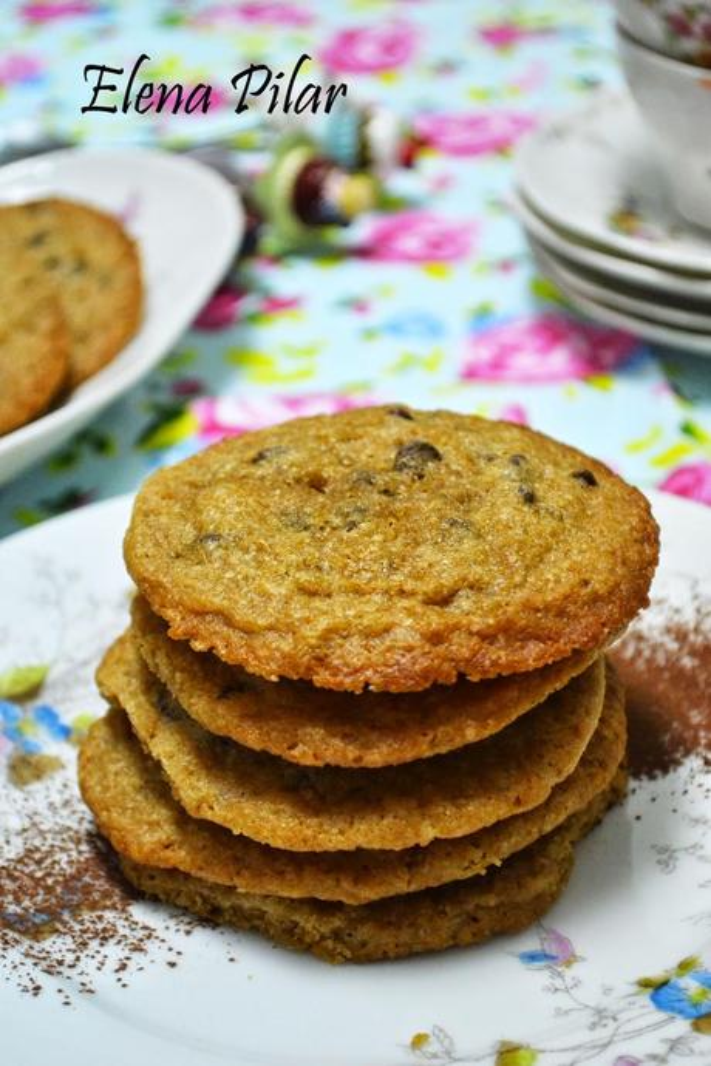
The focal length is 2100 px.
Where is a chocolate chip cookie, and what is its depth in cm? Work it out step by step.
Location: (390, 550)
Endpoints: (125, 550), (654, 550)
Apparent size = 654 - 125 = 529 px
Physical size ~ 7.4 cm
Distance = focal length * physical size / apparent size = 2100 * 7.4 / 529 = 29.4 cm
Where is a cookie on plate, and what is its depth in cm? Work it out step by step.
Location: (316, 873)
Endpoints: (102, 827), (612, 780)
Apparent size = sqrt((612 - 102)**2 + (827 - 780)**2) = 512 px
Physical size ~ 7.3 cm
Distance = focal length * physical size / apparent size = 2100 * 7.3 / 512 = 29.9 cm
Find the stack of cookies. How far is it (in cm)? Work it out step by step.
Location: (368, 680)
Endpoints: (159, 898), (581, 458)
Apparent size = sqrt((581 - 159)**2 + (898 - 458)**2) = 610 px
Physical size ~ 8.5 cm
Distance = focal length * physical size / apparent size = 2100 * 8.5 / 610 = 29.3 cm
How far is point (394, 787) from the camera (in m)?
0.289
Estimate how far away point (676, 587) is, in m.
0.344
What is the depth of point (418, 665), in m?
0.275
